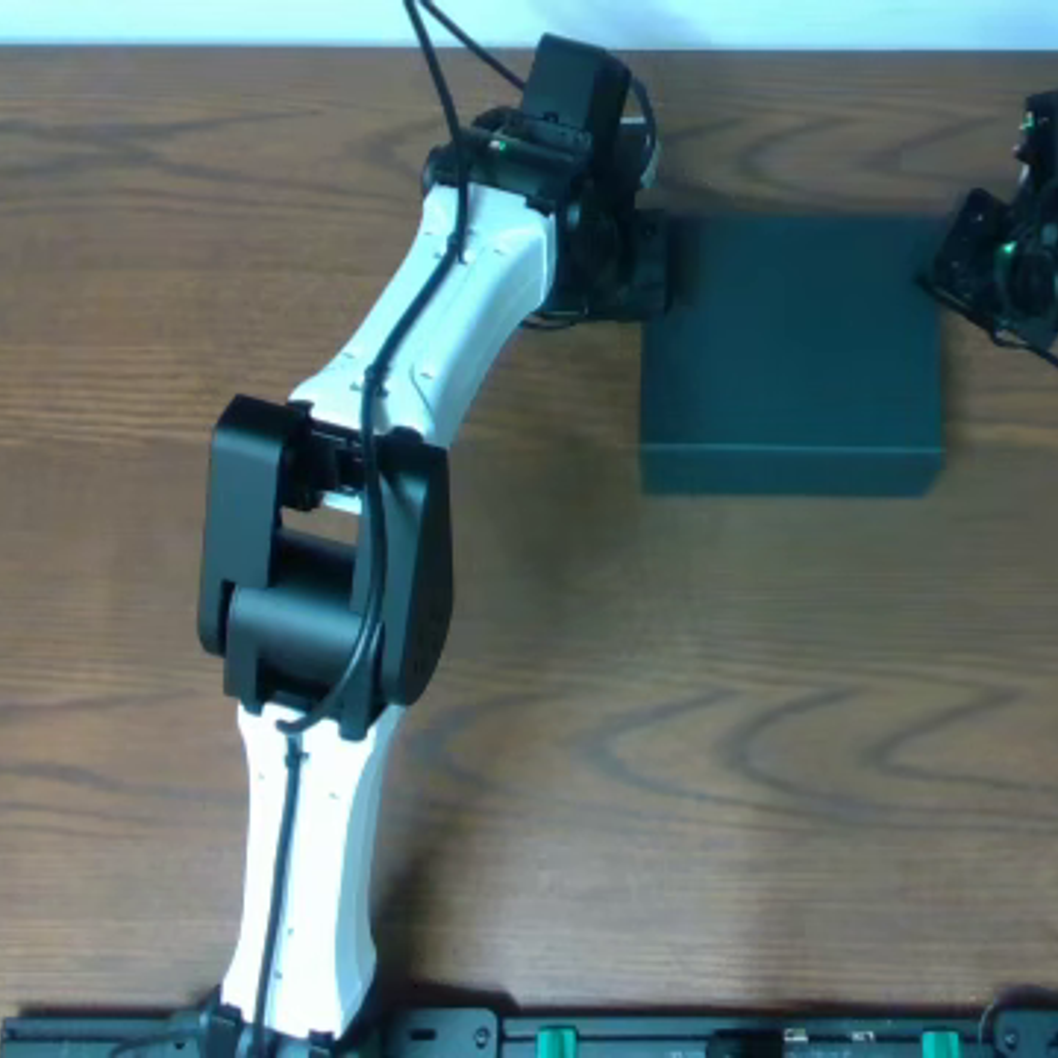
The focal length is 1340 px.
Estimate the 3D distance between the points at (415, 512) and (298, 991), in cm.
27.5
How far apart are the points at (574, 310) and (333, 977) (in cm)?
42.5
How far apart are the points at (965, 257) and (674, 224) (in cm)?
18.3
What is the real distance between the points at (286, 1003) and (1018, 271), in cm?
56.9
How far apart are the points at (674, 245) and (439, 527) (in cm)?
34.8
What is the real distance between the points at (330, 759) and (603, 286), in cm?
35.8
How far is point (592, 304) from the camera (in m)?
0.86
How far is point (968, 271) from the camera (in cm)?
84.2
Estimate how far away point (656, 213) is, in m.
0.85
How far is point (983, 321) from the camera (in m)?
0.87
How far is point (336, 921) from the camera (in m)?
0.64
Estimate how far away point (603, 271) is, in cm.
80.8
